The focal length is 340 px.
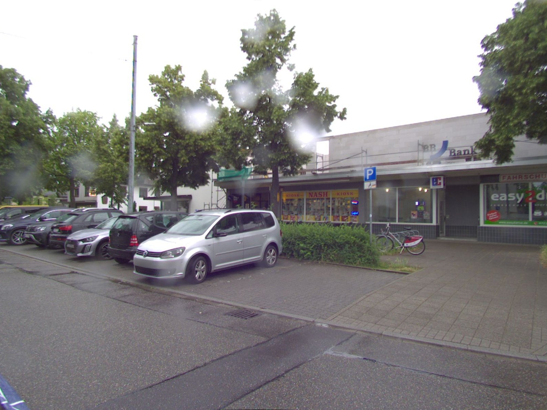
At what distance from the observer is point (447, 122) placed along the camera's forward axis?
59.8 ft

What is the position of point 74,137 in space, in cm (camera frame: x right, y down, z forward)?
(-1955, -641, 3269)

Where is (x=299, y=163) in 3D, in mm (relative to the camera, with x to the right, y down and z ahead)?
(1192, -1894, 15954)

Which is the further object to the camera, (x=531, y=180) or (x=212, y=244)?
(x=531, y=180)

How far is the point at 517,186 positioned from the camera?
20177 millimetres

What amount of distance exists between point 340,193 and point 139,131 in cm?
1297

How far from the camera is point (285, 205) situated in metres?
25.0

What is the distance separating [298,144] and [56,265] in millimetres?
10272

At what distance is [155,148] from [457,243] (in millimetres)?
16848

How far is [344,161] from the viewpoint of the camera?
2169 centimetres

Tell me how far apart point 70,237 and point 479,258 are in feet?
44.3

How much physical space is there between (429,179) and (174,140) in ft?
53.4

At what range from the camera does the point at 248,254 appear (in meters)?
8.81

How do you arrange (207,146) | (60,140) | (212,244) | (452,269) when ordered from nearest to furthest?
(212,244)
(452,269)
(207,146)
(60,140)

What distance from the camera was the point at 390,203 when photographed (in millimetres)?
20519

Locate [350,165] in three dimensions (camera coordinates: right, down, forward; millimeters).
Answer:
(4798, -2387, 21461)

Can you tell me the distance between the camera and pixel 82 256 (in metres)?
10.5

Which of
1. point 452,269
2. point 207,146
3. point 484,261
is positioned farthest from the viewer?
point 207,146

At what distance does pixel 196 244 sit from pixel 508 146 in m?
12.1

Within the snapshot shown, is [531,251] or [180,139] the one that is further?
[180,139]

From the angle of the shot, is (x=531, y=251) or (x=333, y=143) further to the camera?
(x=333, y=143)

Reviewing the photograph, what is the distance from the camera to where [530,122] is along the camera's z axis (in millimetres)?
10477

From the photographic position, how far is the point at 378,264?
9930mm
